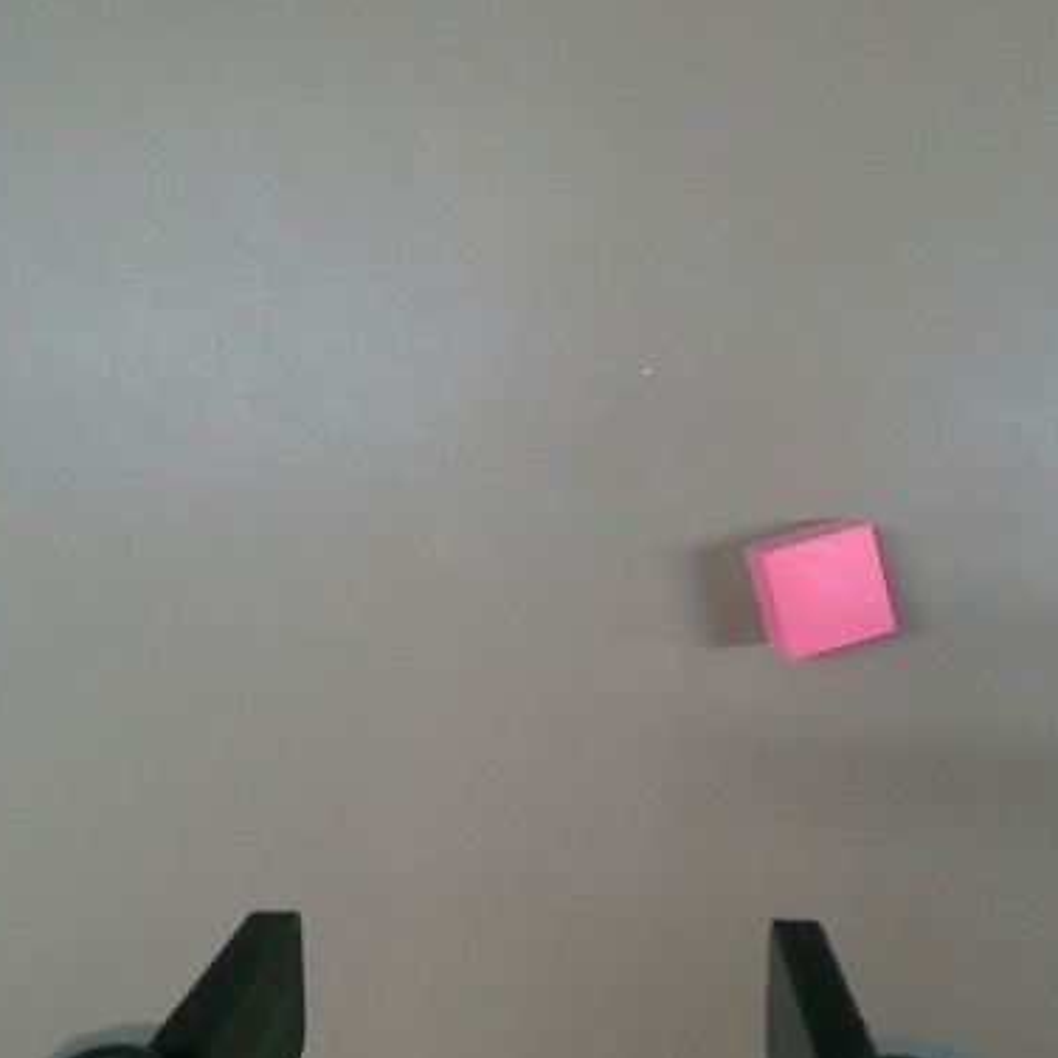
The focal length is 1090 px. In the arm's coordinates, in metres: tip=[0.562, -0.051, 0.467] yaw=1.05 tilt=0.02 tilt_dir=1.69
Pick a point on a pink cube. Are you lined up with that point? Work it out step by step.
Pink cube: pixel (823, 586)
Going straight down, the gripper lands at: (572, 638)
Gap right in the picture ≈ 0.134 m
Gap up in the picture ≈ 0.030 m
Picture right, in the arm's axes = (cos(yaw), sin(yaw)) = (cos(1.05), sin(1.05)) = (0.498, 0.867)
Picture up, in the arm's axes = (-sin(yaw), cos(yaw)) = (-0.867, 0.498)
Move = gap right × picture right + gap up × picture up = 0.134 × (0.498, 0.867) + 0.030 × (-0.867, 0.498) = (0.041, 0.131) m
Target = tip + move = (0.562, -0.051) + (0.041, 0.131) = (0.603, 0.080) m
Length of the move = √(0.041² + 0.131²) = 0.137 m
Lined up (within 0.02 m)? 0.137 ≥ 0.02, so no
